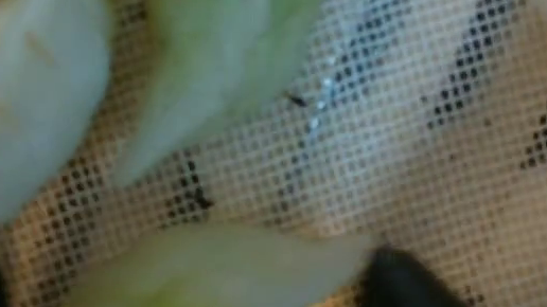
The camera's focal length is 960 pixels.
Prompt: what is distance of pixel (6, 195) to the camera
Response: Close to 0.097 m.

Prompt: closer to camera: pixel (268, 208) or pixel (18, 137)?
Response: Pixel (18, 137), by the look of it.

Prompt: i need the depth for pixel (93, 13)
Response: Somewhere near 0.096 m.

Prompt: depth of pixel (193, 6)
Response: About 0.102 m.

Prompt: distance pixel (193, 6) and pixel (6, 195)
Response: About 0.028 m, straight-line.

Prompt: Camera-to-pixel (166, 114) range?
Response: Roughly 0.107 m from the viewpoint.

